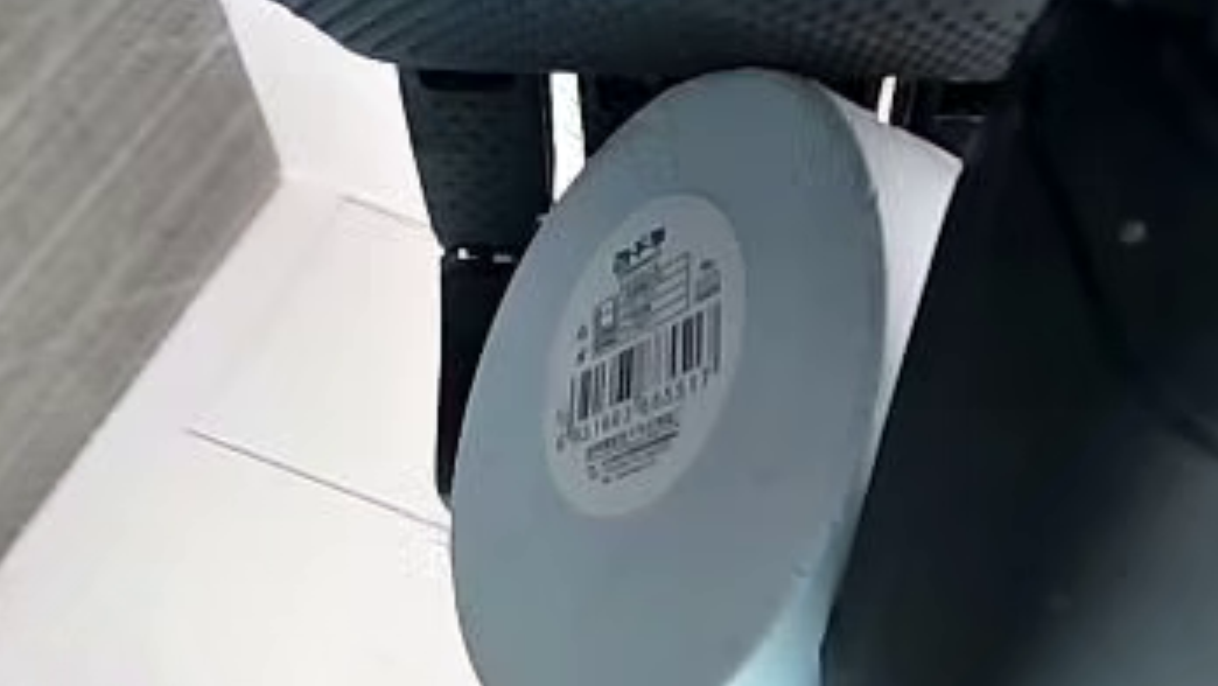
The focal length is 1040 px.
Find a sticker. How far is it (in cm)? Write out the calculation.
Position in the image: (645, 355)
Edge pixels: (604, 513), (683, 197)
Apparent span = sqrt((683 - 604)^2 + (513 - 197)^2) = 326 px
True span ≈ 3.0 cm
Distance = focal length * true span / apparent span = 1040 * 3.0 / 326 = 9.6 cm
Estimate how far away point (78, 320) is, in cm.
124.7
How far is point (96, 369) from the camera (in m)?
1.31
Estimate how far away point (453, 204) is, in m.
0.14
